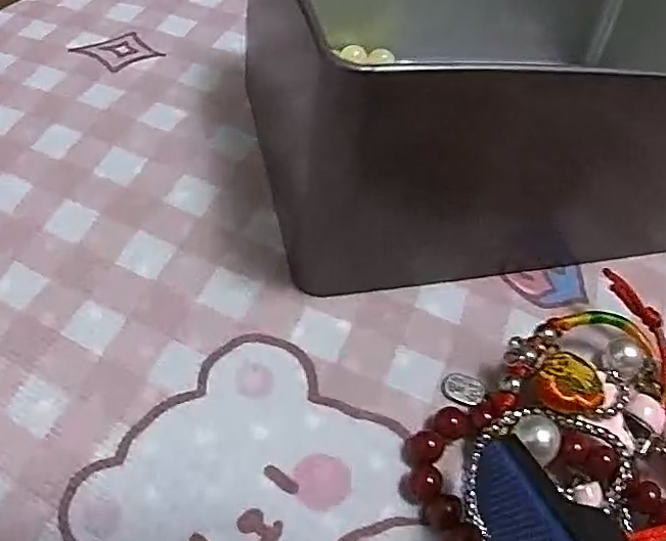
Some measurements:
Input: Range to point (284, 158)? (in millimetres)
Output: 152 millimetres.
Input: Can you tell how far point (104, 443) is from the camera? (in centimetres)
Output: 12.5 centimetres.
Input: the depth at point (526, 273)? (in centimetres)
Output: 17.0 centimetres.
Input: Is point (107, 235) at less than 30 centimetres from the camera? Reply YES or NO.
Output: YES.
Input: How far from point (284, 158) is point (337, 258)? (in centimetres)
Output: 2.8 centimetres.
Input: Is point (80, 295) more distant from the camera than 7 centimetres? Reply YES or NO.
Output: YES.
